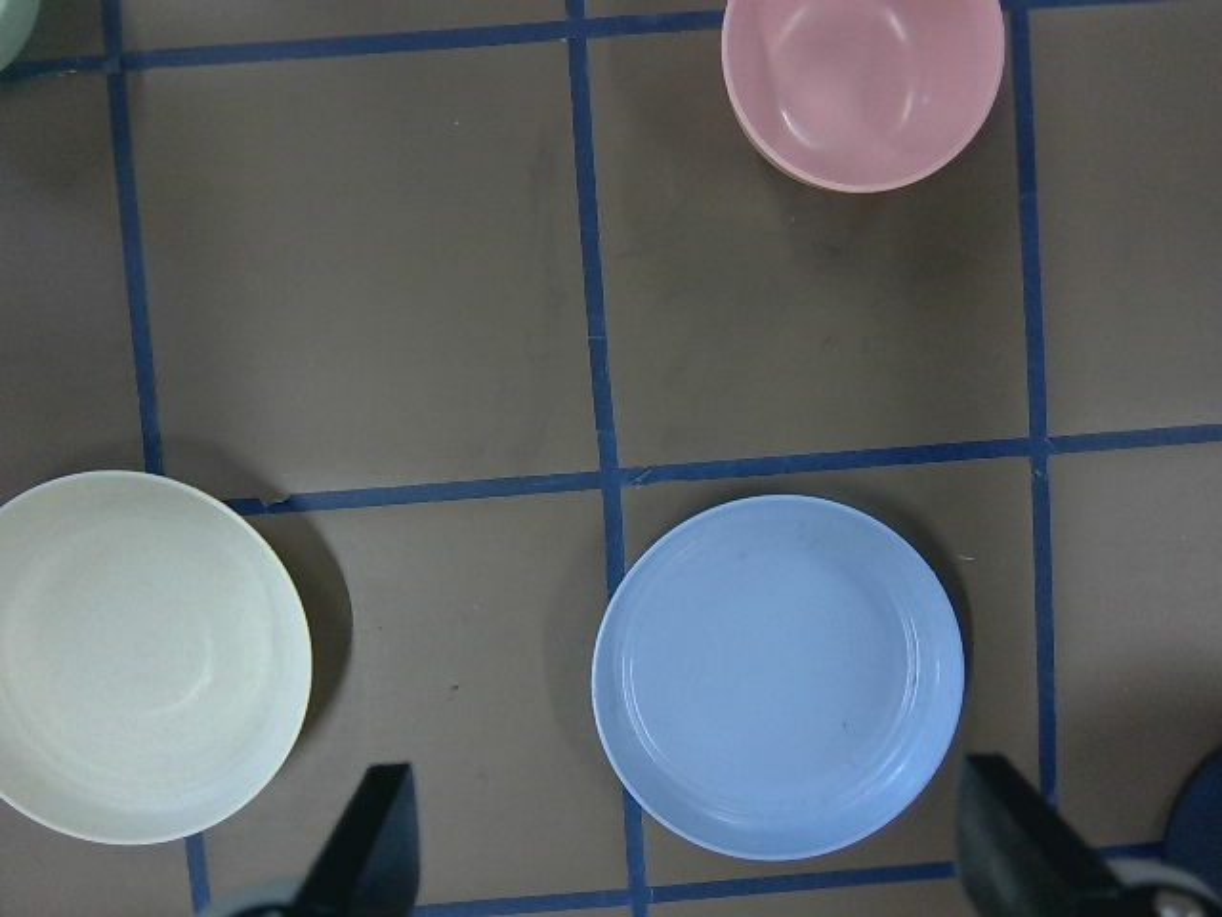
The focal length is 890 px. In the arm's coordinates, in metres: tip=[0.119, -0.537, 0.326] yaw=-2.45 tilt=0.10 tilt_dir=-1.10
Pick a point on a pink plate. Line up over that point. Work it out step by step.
Pink plate: pixel (854, 94)
Spot straight below the gripper: (625, 557)
Offset right in the image ~ 0.125 m
Offset up in the image ~ 0.244 m
Image right, in the arm's axes = (cos(yaw), sin(yaw)) = (cos(-2.45), sin(-2.45)) = (-0.770, -0.638)
Image up, in the arm's axes = (-sin(yaw), cos(yaw)) = (0.638, -0.770)
Move = offset right * image right + offset up * image up = 0.125 * (-0.770, -0.638) + 0.244 * (0.638, -0.770) = (0.059, -0.268) m
Goal = tip + move = (0.119, -0.537) + (0.059, -0.268) = (0.178, -0.805) m
Length of the move = sqrt(0.059**2 + (-0.268)**2) = 0.274 m
Lined up before the move (within 0.02 m)? 0.274 >= 0.02, so no
